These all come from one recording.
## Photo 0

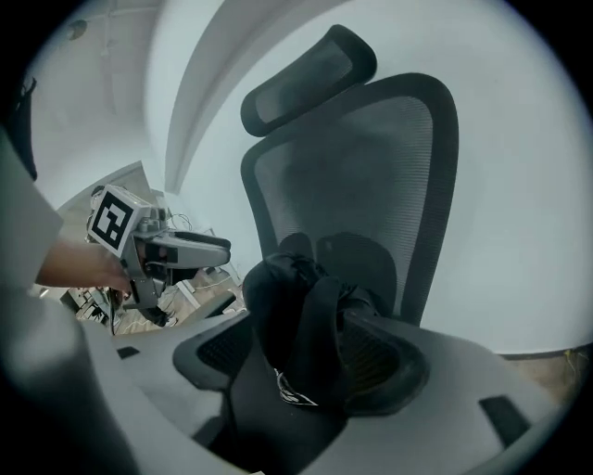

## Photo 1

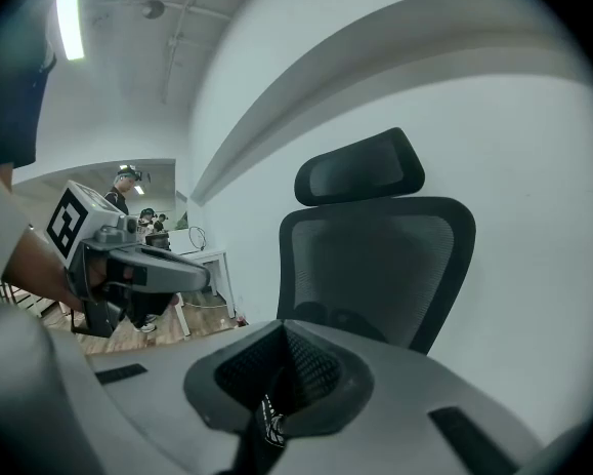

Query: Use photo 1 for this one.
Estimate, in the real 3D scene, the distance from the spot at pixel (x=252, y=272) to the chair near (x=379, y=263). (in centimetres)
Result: Approximately 83.9 cm
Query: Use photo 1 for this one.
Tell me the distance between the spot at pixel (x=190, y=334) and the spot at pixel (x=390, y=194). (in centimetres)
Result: Approximately 176.0 cm
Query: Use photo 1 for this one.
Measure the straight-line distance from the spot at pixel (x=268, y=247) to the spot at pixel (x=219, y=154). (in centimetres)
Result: Approximately 68.7 cm
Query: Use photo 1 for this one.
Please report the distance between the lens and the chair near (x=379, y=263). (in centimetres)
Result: Approximately 32.2 cm
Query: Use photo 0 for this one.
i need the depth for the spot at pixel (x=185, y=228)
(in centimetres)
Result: Approximately 120.3 cm
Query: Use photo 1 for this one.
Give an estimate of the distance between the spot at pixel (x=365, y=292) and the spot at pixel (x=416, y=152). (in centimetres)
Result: Approximately 35.7 cm
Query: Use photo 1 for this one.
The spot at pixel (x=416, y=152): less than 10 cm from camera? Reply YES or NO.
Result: NO
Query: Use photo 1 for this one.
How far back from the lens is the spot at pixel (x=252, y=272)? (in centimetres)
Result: Approximately 99.0 cm
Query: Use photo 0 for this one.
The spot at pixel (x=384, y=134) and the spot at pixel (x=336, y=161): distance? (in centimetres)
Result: Approximately 10.1 cm
